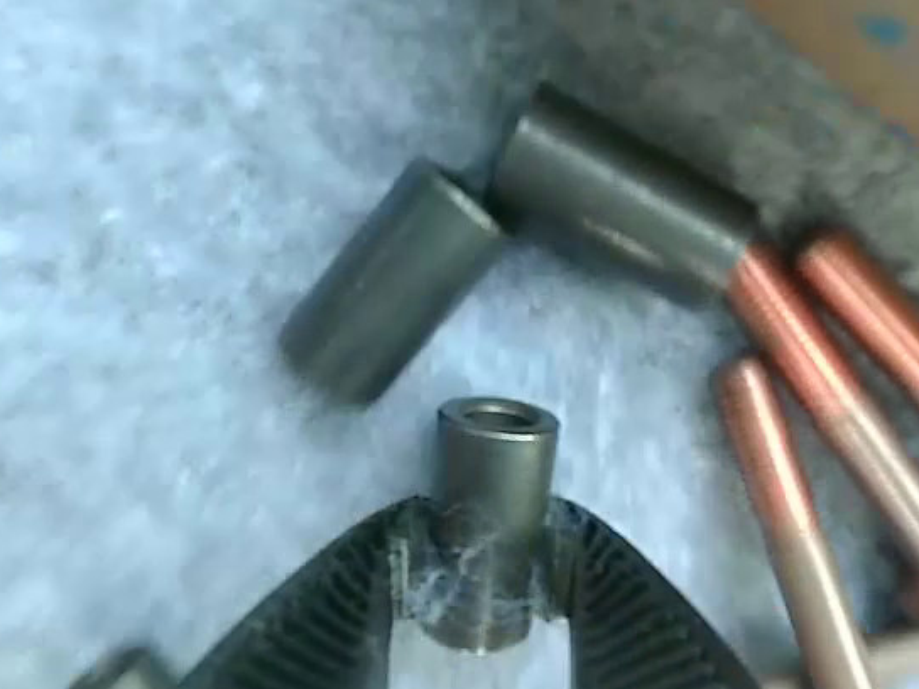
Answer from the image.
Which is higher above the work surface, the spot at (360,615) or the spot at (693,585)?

the spot at (360,615)

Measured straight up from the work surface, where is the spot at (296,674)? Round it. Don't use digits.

five centimetres

